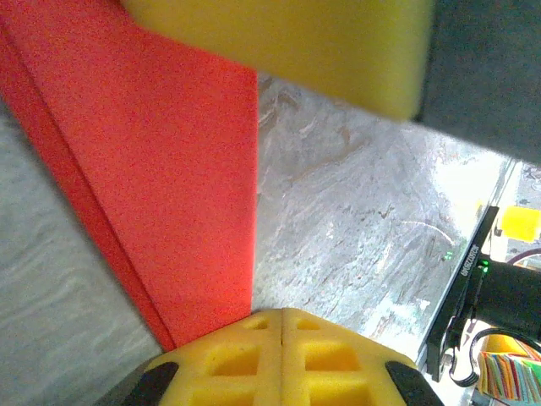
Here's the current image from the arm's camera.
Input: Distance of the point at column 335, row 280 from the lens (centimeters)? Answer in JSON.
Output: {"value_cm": 12.2}
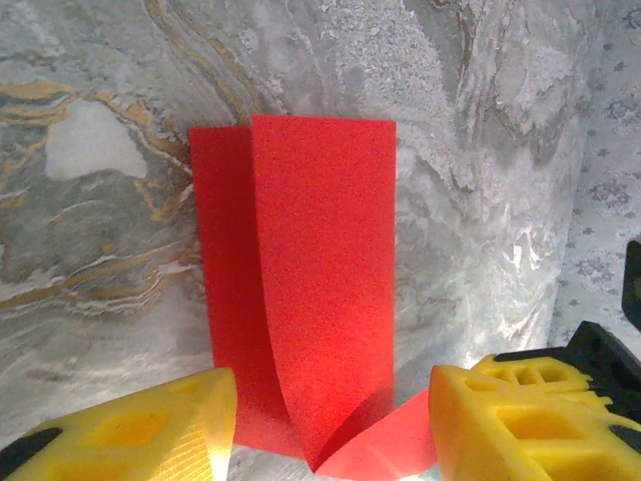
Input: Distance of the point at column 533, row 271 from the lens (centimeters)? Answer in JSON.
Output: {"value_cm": 42.8}
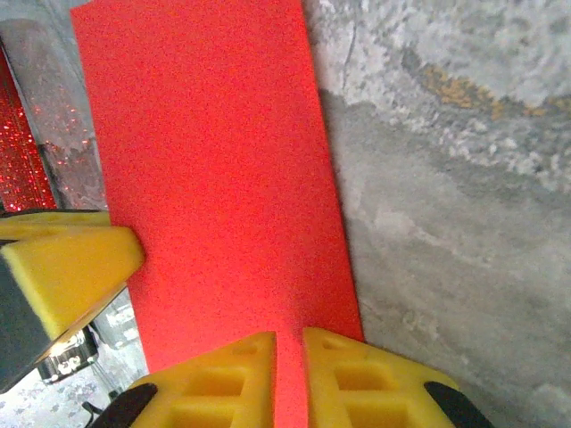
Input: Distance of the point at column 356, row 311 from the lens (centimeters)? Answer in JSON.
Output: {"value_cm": 8.0}
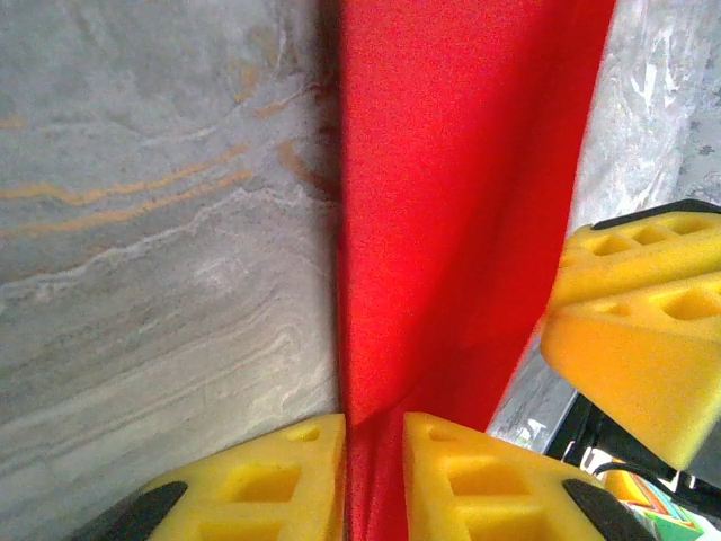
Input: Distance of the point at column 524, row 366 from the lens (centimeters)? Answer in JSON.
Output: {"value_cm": 20.0}
